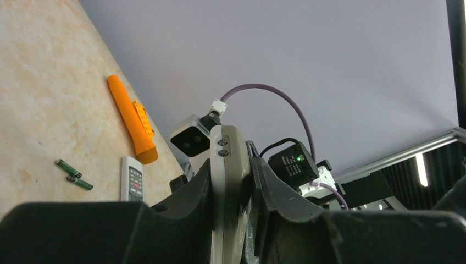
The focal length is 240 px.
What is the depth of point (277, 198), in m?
0.089
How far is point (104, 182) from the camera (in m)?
0.444
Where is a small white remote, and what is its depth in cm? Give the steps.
Location: (131, 166)
Edge pixels: (121, 178), (142, 178)
Span in the image = 142 - 121 = 21 px
True span ≈ 4.7 cm
Distance = focal length * true span / span in the image = 240 * 4.7 / 21 = 53.7 cm
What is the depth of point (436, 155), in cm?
302.4
